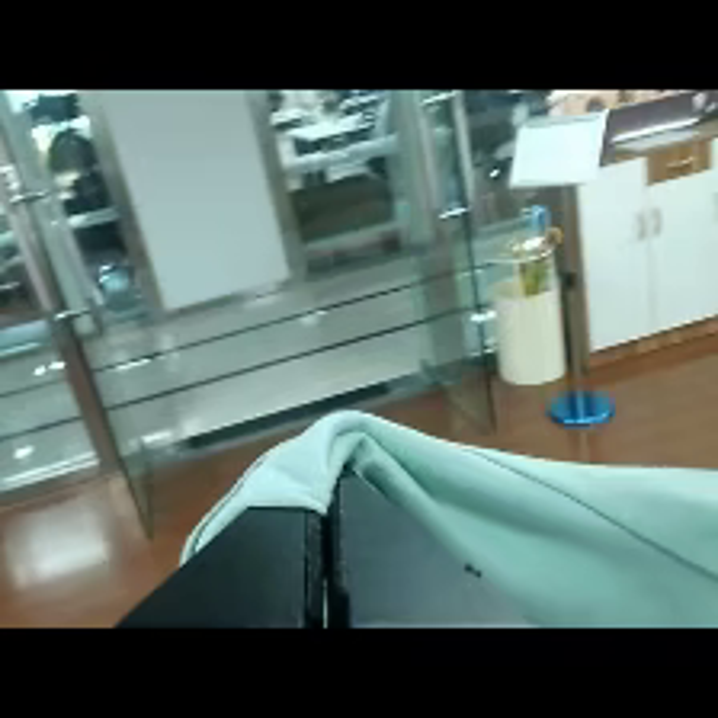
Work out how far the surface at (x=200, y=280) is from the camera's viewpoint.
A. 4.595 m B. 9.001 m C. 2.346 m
C. 2.346 m

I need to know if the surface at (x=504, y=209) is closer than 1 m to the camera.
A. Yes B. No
B. No

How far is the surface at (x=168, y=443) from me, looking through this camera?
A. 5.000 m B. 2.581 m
B. 2.581 m

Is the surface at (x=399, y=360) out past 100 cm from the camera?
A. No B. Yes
B. Yes

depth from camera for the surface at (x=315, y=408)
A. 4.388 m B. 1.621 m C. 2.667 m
C. 2.667 m

